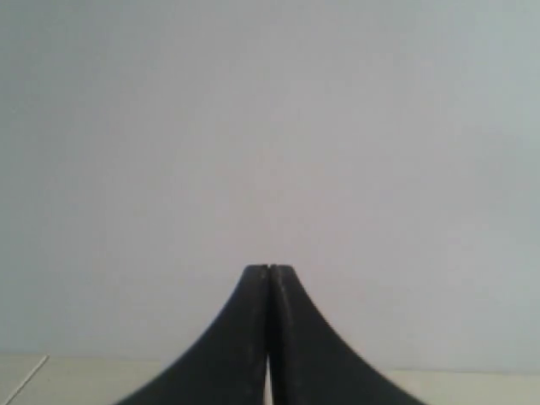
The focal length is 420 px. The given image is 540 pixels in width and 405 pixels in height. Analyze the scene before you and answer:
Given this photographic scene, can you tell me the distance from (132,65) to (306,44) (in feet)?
0.820

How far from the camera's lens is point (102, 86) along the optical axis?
60.6 centimetres

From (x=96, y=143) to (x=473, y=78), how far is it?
1.821ft

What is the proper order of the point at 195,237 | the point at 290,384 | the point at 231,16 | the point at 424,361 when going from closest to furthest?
the point at 290,384 → the point at 231,16 → the point at 195,237 → the point at 424,361

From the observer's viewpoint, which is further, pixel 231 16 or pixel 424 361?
pixel 424 361

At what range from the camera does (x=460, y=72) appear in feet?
1.947

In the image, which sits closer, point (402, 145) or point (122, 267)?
point (402, 145)

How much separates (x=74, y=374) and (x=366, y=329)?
46.8 centimetres

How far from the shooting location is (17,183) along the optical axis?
64.3cm

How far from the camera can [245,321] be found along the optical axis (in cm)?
8.6

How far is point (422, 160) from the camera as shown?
0.624 metres

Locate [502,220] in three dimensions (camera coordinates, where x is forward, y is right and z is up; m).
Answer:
(0.643, 0.351, -0.026)

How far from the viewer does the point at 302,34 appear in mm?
586

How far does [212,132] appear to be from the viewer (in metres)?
0.621

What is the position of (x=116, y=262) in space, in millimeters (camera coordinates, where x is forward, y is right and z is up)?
(675, -243, -95)

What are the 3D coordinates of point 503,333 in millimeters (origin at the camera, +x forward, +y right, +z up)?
(694, 375, -210)

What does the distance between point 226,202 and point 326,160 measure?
0.542 ft

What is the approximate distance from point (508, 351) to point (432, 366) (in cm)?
12.3

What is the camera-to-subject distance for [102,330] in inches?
27.79

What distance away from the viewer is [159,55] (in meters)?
0.595

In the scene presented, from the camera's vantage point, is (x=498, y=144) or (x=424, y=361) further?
(x=424, y=361)

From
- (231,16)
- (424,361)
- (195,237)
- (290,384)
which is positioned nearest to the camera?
(290,384)

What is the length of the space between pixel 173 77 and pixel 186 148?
0.104 metres
